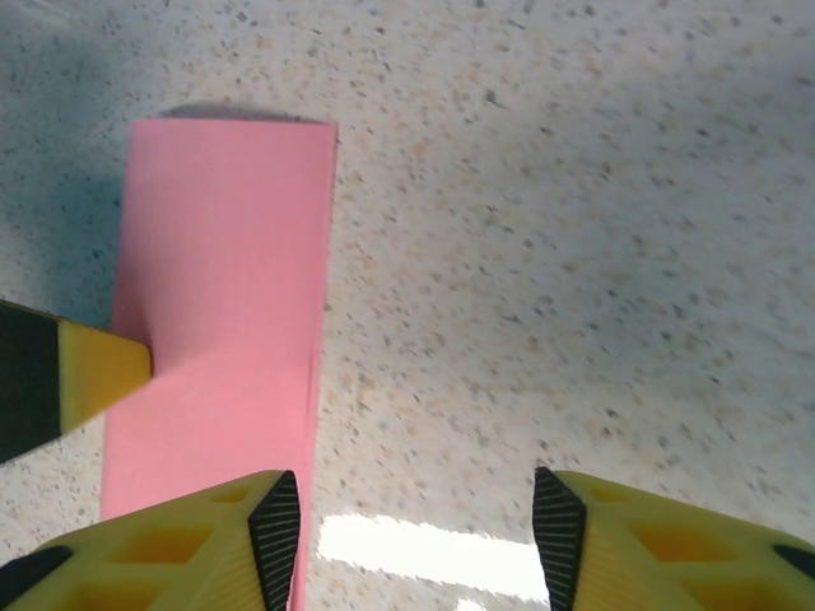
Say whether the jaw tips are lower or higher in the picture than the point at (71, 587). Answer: higher
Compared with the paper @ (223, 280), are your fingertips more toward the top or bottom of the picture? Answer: bottom
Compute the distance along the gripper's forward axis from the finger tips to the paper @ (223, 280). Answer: 106 millimeters
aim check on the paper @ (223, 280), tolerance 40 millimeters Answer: no
